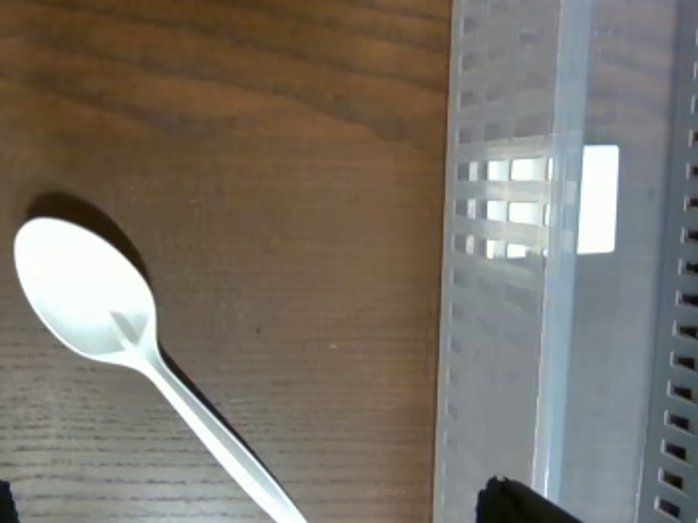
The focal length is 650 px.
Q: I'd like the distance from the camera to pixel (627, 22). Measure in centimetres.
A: 29.2
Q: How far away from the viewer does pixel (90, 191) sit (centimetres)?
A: 22.7
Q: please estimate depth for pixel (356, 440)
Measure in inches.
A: 10.8
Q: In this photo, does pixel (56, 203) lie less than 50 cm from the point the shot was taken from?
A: yes
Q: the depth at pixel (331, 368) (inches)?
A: 10.5
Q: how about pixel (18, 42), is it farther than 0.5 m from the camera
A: no
